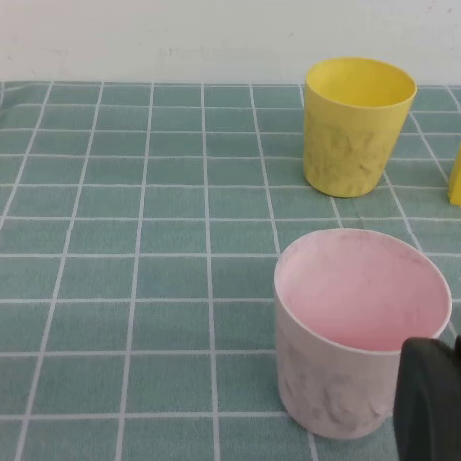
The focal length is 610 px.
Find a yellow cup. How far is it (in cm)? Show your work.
Position in the image: (344, 151)
Opposite edges: (319, 189), (371, 60)
Apparent size = sqrt((371 - 319)**2 + (189 - 60)**2) = 139 px
Actual size ~ 10.6 cm
Distance = focal length * actual size / apparent size = 610 * 10.6 / 139 = 46.5 cm
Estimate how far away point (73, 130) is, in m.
0.56
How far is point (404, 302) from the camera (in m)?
0.32
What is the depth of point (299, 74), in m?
0.65
